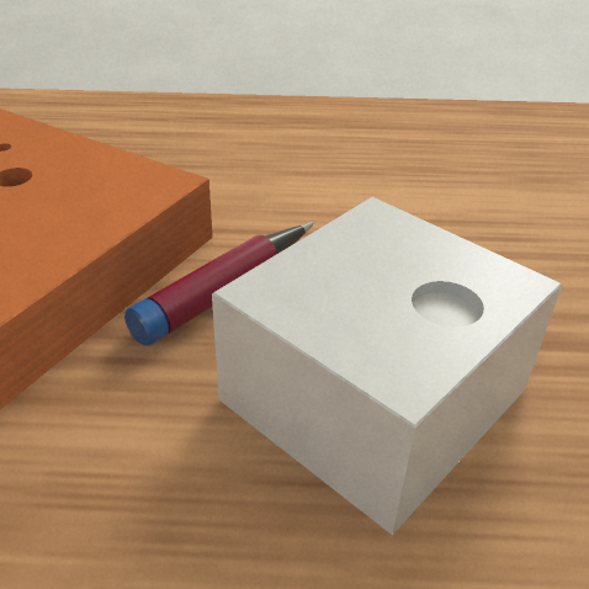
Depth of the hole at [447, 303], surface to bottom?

0.4 centimeters.

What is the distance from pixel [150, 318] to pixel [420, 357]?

9.7 centimeters.

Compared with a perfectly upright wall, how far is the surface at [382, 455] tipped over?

0 deg.

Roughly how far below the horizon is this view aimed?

39 deg.

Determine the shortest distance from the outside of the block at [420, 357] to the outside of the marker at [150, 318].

3.1 centimeters.

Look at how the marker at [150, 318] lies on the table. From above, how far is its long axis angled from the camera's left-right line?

47 deg.

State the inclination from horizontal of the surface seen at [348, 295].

0 deg.

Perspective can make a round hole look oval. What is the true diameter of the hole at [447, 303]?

1.9 centimeters.

